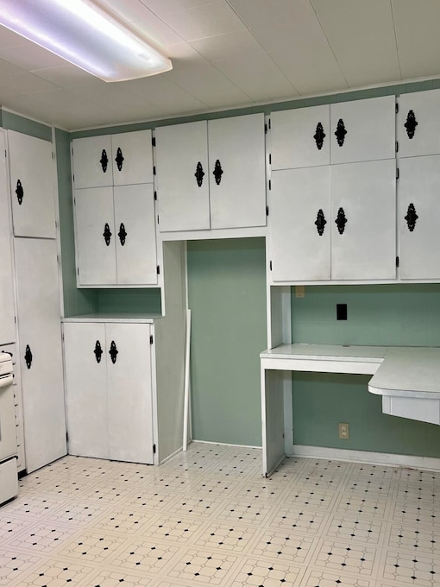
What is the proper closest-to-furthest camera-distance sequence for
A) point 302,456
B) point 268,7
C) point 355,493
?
point 268,7 < point 355,493 < point 302,456

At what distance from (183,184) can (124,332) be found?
1.23 meters

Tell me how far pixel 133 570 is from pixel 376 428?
215cm

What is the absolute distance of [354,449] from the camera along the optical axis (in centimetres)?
423

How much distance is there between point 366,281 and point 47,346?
8.04 ft

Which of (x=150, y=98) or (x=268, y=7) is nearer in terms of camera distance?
(x=268, y=7)

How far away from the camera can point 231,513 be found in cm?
339

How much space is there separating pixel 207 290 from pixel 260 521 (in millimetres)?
2036

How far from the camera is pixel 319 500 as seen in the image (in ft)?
11.6

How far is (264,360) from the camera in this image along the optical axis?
12.7ft

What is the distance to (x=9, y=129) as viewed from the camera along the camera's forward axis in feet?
13.2

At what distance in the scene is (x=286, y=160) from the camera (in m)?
3.99

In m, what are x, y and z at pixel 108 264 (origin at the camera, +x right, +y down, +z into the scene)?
(-0.92, -0.24, 4.59)

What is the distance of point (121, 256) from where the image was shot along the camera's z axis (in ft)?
14.9

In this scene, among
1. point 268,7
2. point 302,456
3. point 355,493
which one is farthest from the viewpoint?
point 302,456

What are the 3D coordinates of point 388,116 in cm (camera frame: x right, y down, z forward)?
(111, -117, 373)

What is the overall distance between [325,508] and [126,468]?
62.8 inches

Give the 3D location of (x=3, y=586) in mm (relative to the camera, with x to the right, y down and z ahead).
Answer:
(-1052, 1420, 2640)

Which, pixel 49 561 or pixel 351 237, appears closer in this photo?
pixel 49 561

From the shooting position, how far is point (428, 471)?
3.95 metres

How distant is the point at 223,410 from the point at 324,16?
311cm

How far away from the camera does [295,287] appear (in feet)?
14.3

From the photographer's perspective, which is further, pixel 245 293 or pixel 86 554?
pixel 245 293
